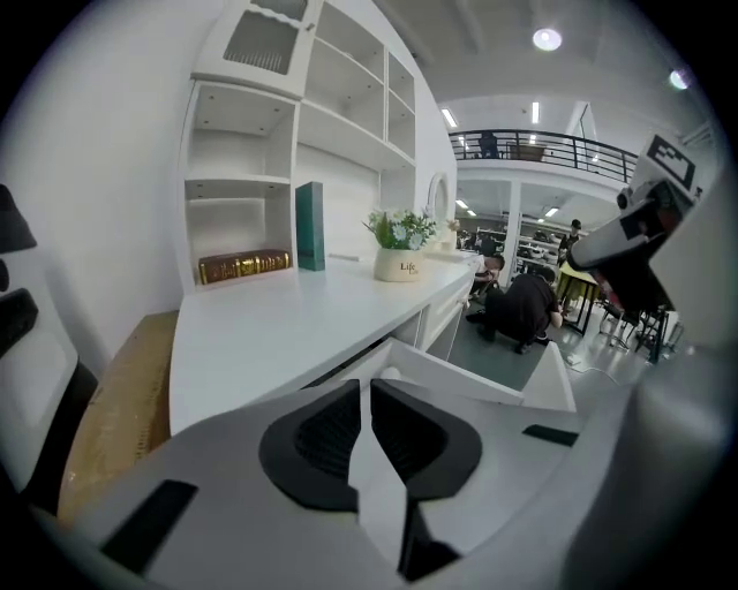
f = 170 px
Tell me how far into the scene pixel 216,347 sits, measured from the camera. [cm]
Somewhere near 14.8 cm.

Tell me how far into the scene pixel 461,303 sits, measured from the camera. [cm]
Somewhere near 64.3 cm.

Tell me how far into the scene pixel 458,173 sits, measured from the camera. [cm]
Somewhere near 344.1 cm.

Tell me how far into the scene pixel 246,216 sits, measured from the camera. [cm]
Somewhere near 50.8 cm.

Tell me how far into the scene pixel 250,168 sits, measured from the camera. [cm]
Somewhere near 46.7 cm.

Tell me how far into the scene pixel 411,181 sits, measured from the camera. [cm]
Somewhere near 84.4 cm.

